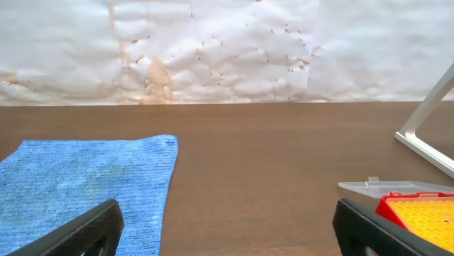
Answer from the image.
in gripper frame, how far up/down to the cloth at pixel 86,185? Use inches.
Down 6.2in
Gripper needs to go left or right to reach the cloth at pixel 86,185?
Left
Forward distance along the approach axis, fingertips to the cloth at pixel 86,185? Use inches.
7.3in
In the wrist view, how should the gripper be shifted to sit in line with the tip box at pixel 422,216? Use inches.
Right 7.9in / down 4.4in
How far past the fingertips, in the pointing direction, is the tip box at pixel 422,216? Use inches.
4.5in
